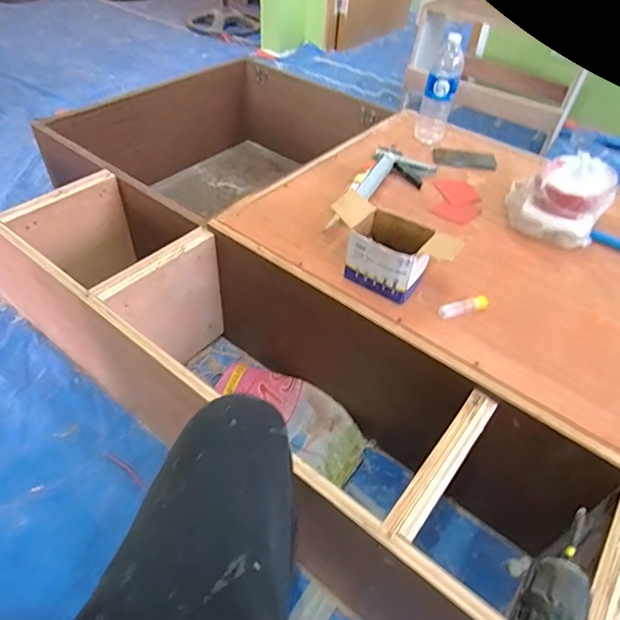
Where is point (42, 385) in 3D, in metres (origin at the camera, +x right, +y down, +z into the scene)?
(-0.593, 0.168, 1.054)

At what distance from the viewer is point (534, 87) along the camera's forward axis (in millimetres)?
1987

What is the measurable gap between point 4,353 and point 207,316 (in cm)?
49.0

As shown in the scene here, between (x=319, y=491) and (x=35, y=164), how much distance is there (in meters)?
1.596

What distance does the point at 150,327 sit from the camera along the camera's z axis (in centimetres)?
95.1

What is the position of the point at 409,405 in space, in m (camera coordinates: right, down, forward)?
(0.202, 0.194, 0.966)

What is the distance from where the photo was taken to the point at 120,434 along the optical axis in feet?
3.238

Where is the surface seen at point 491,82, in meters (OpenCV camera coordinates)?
(0.793, -0.997, 2.078)

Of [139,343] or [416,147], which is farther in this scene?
[416,147]

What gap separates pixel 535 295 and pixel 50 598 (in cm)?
95.7

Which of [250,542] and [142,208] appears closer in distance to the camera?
[250,542]

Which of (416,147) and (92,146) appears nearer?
(416,147)

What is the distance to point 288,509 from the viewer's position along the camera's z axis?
19.26 inches

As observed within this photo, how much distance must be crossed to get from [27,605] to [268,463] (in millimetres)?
586

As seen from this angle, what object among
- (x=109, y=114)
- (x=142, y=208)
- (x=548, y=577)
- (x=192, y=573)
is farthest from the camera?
(x=109, y=114)

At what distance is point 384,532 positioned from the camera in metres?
0.576

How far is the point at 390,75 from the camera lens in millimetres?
2426

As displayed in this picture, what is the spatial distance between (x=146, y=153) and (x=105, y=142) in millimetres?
147

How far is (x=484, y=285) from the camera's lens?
862 millimetres

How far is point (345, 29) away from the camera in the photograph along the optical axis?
8.138 feet

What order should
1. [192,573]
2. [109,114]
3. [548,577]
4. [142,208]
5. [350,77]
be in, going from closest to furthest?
[548,577]
[192,573]
[142,208]
[109,114]
[350,77]

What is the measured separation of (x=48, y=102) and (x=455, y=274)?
192.4 centimetres

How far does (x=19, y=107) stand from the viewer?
1896mm
